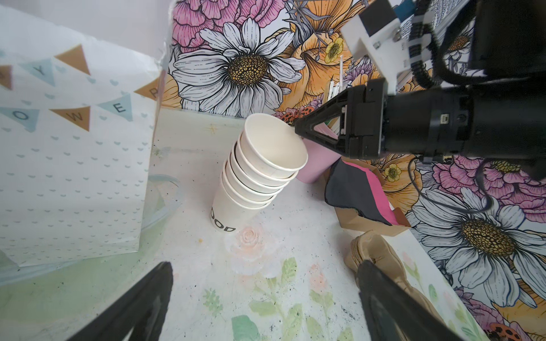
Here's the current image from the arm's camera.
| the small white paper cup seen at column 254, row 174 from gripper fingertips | 6 inches. |
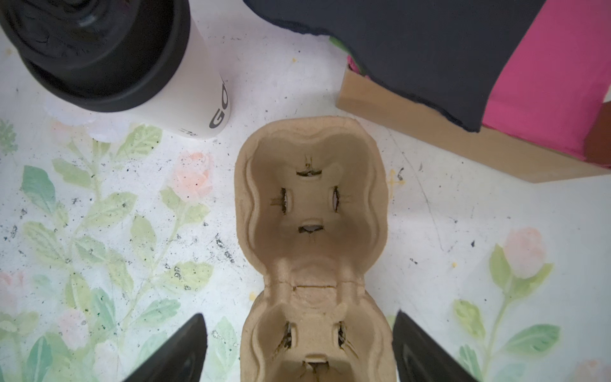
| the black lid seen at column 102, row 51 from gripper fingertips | 6 inches. |
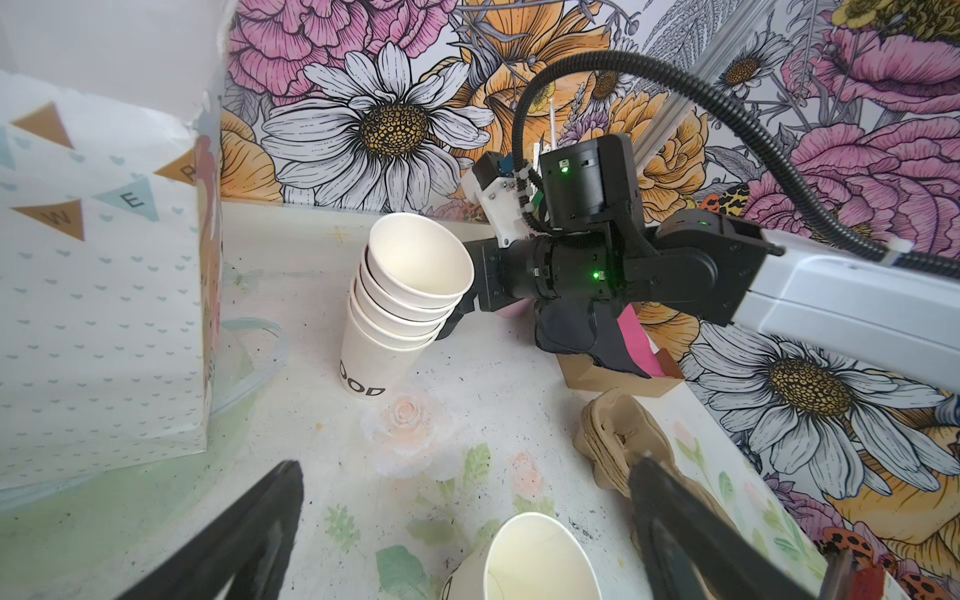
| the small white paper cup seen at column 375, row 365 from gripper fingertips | 9 inches. |
